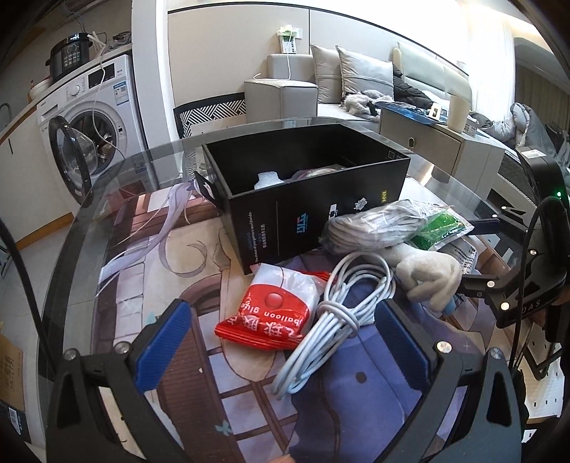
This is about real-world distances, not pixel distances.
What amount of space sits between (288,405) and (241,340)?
51 mm

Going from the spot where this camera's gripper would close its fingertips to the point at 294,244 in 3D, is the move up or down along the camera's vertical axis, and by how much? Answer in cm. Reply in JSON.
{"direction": "up", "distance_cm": 2.8}

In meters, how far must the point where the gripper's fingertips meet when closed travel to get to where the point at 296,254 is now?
0.060

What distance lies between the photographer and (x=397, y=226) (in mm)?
145

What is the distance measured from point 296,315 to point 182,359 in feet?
0.280

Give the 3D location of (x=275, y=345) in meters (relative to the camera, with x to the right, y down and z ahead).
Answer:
(-0.005, 0.064, 0.118)

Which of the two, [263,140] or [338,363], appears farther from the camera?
[263,140]

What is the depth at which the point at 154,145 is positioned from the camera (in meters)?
0.914

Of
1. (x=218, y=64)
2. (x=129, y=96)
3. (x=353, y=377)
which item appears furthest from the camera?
(x=218, y=64)

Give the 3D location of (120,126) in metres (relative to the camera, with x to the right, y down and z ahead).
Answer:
(-0.786, -0.531, 0.738)

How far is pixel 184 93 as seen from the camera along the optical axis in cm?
118.5

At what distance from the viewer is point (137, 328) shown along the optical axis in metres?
0.133

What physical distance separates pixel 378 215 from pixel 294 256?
0.081 meters

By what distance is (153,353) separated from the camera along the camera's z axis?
0.064 meters

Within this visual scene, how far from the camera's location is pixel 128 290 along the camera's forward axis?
158mm

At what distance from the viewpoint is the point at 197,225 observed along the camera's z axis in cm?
22.1

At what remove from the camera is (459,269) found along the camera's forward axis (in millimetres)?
114

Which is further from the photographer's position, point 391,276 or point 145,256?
point 145,256

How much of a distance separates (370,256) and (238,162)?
0.169 meters

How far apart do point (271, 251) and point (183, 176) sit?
23.3cm

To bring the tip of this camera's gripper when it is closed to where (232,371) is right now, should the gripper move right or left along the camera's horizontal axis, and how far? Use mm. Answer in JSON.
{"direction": "left", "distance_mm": 32}

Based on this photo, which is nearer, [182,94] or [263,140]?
[263,140]

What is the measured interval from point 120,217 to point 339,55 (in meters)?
1.548

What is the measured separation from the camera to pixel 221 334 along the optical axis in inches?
4.88

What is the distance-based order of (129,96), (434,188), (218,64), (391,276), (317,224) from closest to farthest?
(391,276), (317,224), (434,188), (129,96), (218,64)

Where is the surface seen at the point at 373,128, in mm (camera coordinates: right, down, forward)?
(493, -592, 1017)

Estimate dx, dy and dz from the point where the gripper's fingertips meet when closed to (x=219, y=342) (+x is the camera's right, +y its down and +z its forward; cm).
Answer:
(-4.4, 3.8, 0.2)
